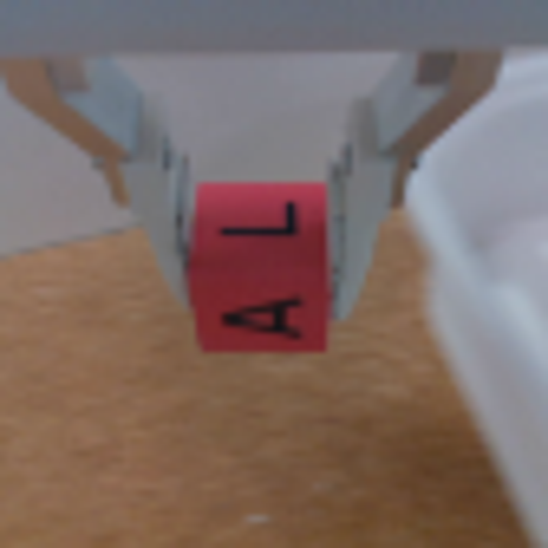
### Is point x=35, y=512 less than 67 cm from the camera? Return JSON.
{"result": true}

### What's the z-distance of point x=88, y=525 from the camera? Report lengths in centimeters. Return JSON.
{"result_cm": 31.3}

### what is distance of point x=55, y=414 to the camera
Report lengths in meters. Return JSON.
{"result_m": 0.352}

